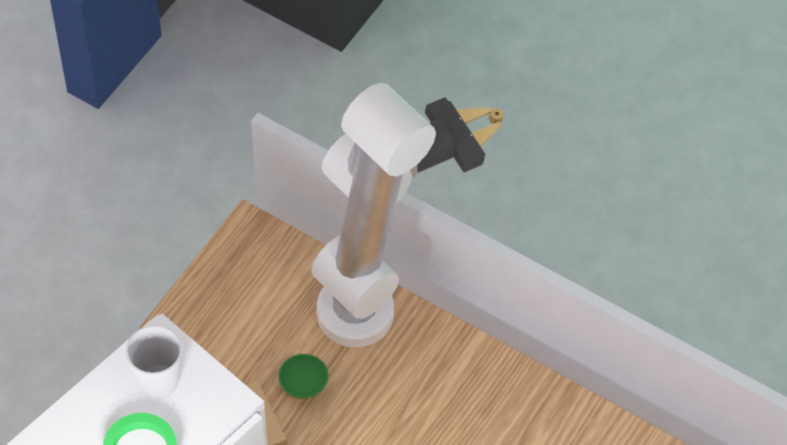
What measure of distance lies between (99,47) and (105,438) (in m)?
1.85

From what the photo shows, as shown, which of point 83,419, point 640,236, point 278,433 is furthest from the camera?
point 640,236

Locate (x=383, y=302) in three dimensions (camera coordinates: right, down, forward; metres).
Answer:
(-0.016, 0.129, 3.814)

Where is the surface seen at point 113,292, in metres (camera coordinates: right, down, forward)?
(-0.587, 0.147, 4.967)

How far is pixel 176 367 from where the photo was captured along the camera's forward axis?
336.3cm

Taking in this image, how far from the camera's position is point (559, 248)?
5034 mm

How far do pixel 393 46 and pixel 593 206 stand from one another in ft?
1.98

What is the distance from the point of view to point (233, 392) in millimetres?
3433

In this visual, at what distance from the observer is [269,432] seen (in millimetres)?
3757

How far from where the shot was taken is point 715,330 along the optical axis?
493.1cm

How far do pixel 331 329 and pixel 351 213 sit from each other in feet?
0.92

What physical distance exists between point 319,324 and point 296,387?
0.12 m

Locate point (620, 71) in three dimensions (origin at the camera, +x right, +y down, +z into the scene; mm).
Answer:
(506, -337, 5282)

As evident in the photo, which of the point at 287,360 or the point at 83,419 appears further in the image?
the point at 287,360

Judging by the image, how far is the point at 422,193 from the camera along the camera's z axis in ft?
16.75

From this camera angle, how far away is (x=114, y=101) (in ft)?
17.15

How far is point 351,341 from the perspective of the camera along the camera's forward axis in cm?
385.3

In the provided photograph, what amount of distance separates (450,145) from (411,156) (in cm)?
19.7

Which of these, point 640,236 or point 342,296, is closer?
point 342,296

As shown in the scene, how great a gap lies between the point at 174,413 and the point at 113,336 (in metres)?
1.52

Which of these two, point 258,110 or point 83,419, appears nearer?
point 83,419

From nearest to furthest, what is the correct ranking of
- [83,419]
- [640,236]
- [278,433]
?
[83,419]
[278,433]
[640,236]

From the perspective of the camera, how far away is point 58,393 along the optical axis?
483.8 cm
